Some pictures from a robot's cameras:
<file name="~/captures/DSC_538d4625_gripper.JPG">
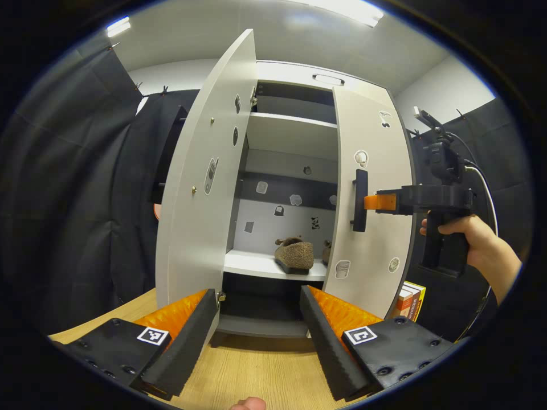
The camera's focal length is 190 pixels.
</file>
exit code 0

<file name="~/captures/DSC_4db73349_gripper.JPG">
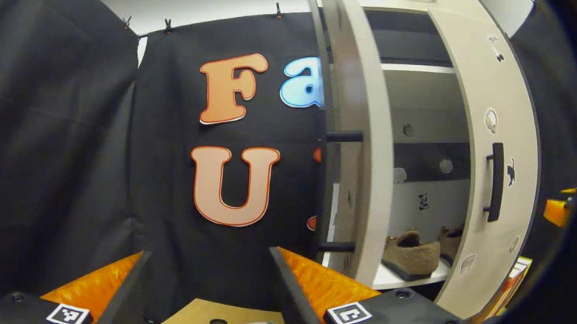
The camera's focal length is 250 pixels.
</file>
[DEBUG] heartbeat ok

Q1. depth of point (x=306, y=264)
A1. around 5.3 inches

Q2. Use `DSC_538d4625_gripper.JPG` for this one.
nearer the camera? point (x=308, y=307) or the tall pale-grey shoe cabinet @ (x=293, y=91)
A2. point (x=308, y=307)

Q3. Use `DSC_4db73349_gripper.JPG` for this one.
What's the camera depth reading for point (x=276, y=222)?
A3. around 34.5 inches

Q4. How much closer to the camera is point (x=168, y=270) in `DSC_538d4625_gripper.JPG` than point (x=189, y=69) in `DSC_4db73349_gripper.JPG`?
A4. 31.5 inches

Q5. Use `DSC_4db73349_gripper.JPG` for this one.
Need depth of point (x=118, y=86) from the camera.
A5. around 29.2 inches

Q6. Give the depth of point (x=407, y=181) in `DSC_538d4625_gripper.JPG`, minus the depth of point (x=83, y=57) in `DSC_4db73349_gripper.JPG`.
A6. -5.6 inches

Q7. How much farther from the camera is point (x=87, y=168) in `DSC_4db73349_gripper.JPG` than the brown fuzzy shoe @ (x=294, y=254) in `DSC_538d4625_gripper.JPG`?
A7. 7.7 inches

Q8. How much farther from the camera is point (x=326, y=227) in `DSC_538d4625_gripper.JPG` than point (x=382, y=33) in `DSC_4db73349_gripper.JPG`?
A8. 6.3 inches

